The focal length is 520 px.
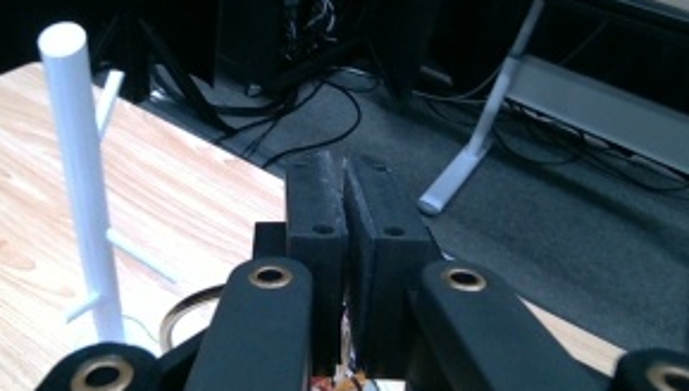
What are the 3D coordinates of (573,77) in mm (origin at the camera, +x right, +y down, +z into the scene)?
(631, -330, 1497)

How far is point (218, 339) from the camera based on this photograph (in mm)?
60

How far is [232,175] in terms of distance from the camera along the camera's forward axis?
557mm

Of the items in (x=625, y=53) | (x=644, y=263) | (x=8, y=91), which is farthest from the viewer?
(x=625, y=53)

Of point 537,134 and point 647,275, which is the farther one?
point 537,134

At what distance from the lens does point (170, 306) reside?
0.426 metres

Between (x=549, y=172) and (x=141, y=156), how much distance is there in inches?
60.06

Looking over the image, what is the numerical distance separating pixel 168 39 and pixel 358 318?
1699 mm

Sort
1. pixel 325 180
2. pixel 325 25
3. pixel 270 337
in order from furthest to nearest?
pixel 325 25 > pixel 325 180 > pixel 270 337

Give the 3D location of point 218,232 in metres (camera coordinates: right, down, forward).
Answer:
(-0.123, 0.036, 0.495)

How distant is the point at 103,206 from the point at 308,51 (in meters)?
1.700

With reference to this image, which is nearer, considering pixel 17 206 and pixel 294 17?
pixel 17 206

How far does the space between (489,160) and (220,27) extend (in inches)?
39.47

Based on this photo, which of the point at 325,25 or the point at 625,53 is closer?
the point at 625,53

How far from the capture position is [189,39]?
5.288 ft

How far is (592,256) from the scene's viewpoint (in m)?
1.528

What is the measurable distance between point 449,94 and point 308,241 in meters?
2.029

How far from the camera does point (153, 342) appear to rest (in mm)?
383

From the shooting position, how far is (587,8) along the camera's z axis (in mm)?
931

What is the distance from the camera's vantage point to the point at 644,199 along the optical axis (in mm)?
1762

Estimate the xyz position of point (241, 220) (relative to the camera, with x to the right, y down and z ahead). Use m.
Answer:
(-0.103, 0.025, 0.510)

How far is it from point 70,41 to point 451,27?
192.5 cm

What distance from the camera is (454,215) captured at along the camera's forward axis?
5.109ft
